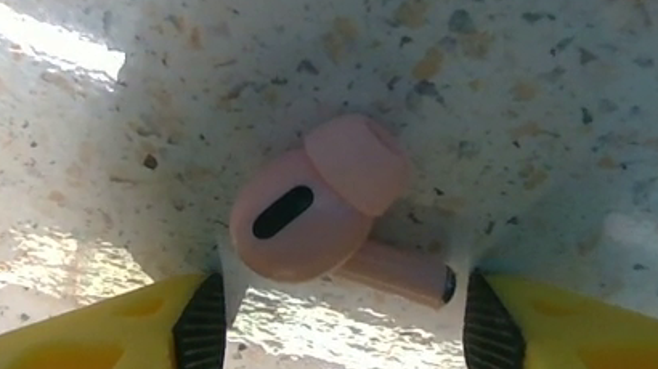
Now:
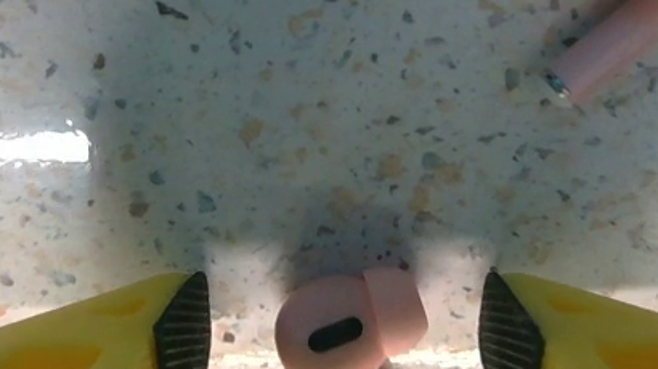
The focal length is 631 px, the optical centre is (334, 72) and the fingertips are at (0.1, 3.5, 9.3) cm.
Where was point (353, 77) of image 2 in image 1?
out of view
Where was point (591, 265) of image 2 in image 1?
[581, 209]
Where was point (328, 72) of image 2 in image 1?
out of view
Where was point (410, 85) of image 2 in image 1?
out of view
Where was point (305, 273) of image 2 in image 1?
[267, 116]
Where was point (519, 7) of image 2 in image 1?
out of view
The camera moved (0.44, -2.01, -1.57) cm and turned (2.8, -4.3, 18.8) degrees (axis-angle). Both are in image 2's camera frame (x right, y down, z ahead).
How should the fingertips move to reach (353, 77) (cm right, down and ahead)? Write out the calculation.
Match in image 1: out of view, so can't triangulate
Depth: about 8.3 cm
Right of the camera = (x - centre x) * depth / focal length = (353 - 334) * 8.3 / 631 = 0.2 cm
Down from the camera = (y - centre y) * depth / focal length = (77 - 72) * 8.3 / 631 = 0.1 cm
Offset = (right, down, depth) - fingertips = (0.2, 0.1, 8.3) - (0.1, 3.5, 9.3) = (0.1, -3.4, -1.0) cm
Between the fingers? no
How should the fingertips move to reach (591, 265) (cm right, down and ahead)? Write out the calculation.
Match in image 1: (581, 209)
Lens distortion: small
Corrected for the turn = (581, 209) rotated by (-2.8, 4.3, -18.8) degrees = (677, 147)
Shift in y = 147 - 265 = -118 px
Pixels from centre = 147 - 72 = 75 px
Depth = (focal length * move down - pixels from centre * move ahead) / shift = (631 * (-2.01) - 75 * (-1.57)) / (-118) = (-1268.31 - (-117.75)) / (-118) = -1150.56 / (-118) = 9.8 cm
Right of the camera = (x - centre x) * depth / focal length = (591 - 334) * 9.8 / 631 = 4.0 cm
Down from the camera = (y - centre y) * depth / focal length = (265 - 72) * 9.8 / 631 = 3.0 cm
Offset = (right, down, depth) - fingertips = (4.0, 3.0, 9.8) - (0.1, 3.5, 9.3) = (3.9, -0.5, 0.5) cm
Between the fingers? maybe
